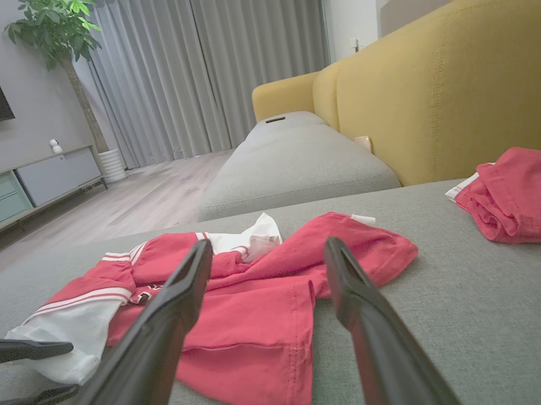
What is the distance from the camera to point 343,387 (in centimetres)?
18.1

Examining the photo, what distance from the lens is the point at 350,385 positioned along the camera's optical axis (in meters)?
0.182

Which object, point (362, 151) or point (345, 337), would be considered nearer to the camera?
point (345, 337)

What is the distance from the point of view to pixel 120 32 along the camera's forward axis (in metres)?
3.556

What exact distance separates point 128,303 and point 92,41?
368.7 centimetres

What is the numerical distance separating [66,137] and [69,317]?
359.1cm

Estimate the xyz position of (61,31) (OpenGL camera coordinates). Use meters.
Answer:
(-2.120, 1.736, -2.795)

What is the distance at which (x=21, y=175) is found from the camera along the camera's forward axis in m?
2.040

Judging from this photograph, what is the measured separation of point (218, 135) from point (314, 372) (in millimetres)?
3986

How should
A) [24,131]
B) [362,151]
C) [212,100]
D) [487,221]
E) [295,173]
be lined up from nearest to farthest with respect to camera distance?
[487,221] < [295,173] < [362,151] < [24,131] < [212,100]

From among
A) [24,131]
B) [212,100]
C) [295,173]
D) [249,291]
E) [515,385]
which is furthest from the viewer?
[212,100]

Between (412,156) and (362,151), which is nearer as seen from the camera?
(412,156)

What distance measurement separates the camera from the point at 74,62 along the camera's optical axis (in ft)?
10.808

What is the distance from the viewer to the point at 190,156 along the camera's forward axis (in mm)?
4060

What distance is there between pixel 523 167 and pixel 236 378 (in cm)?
37.6

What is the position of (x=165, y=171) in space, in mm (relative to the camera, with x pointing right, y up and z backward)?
(-1249, 363, -3290)

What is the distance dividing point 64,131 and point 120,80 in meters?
1.144

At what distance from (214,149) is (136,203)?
1.988m

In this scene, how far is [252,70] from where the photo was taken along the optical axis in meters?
3.671

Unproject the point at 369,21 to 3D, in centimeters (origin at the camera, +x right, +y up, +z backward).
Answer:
(62.2, 114.6, -182.3)

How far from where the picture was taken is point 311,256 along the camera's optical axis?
26.8cm

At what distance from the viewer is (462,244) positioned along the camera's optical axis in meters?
0.292

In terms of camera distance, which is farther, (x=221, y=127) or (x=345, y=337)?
(x=221, y=127)
